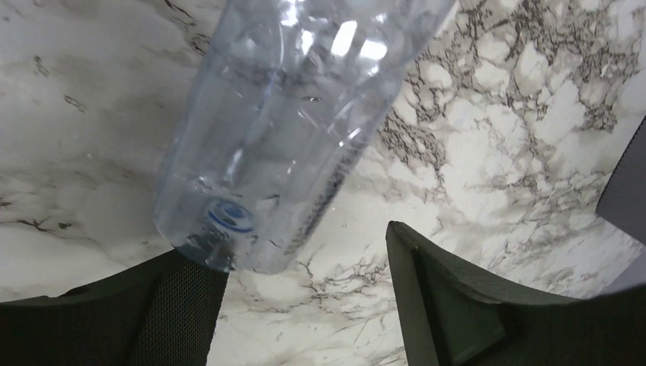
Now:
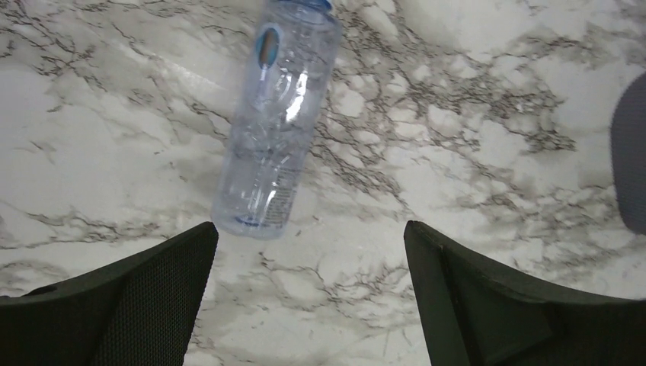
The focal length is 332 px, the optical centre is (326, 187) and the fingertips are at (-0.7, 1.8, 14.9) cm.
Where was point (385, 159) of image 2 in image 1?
[445, 116]
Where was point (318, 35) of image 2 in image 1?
out of view
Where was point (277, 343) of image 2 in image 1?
[232, 352]
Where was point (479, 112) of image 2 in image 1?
[569, 68]
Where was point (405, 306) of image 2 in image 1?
[393, 295]
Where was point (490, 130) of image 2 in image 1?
[564, 94]
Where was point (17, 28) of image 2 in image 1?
out of view
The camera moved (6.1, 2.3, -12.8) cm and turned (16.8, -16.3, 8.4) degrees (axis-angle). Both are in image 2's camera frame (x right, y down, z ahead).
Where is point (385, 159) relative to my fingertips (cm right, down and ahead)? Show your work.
In image 1: (445, 116)
Lens distortion: small
Without the rotation = (445, 116) rotated by (-16.8, 16.3, -8.4) degrees = (555, 185)
Parallax in x = 555 - 385 = 170 px
Pixels from centre = 555 - 326 = 229 px
Depth = (focal length * move right - pixels from centre * move ahead) / parallax = (332 * 6.1 - 229 * (-12.8)) / 170 = (2025.2 - (-2931.2)) / 170 = 4956.4 / 170 = 29.2 cm
Right of the camera = (x - centre x) * depth / focal length = (385 - 326) * 29.2 / 332 = 5.2 cm
Down from the camera = (y - centre y) * depth / focal length = (159 - 187) * 29.2 / 332 = -2.5 cm
Offset = (right, down, depth) - fingertips = (5.2, -2.5, 29.2) - (-0.7, 1.8, 14.9) = (5.9, -4.3, 14.3) cm
Between the fingers? no
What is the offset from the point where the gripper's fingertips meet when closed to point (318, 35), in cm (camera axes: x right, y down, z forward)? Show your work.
In image 1: out of view, so can't triangulate
Depth ≈ 23.7 cm
Right of the camera = (x - centre x) * depth / focal length = (318 - 326) * 23.7 / 332 = -0.6 cm
Down from the camera = (y - centre y) * depth / focal length = (35 - 187) * 23.7 / 332 = -10.9 cm
Offset = (right, down, depth) - fingertips = (-0.6, -10.9, 23.7) - (-0.7, 1.8, 14.9) = (0.1, -12.7, 8.8) cm
Between the fingers? no
